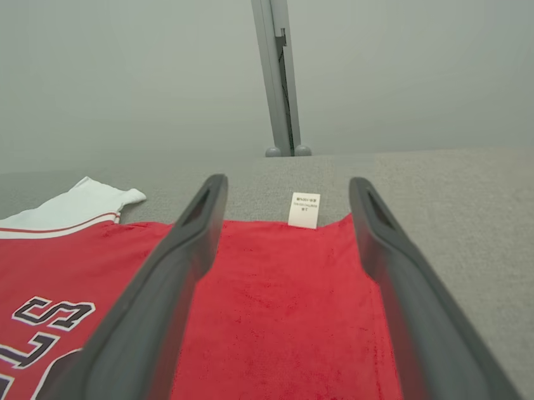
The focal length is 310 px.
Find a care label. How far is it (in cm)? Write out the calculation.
Pixel: (303, 215)
Opposite edges: (302, 227), (306, 193)
Size in pixels = √((306 - 302)² + (227 - 193)²) = 34 px
Real size ≈ 3.0 cm
Distance = focal length · real size / size in pixels = 310 · 3.0 / 34 = 27.4 cm
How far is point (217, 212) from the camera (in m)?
0.092
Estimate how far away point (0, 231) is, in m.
0.323
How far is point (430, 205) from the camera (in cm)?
29.8
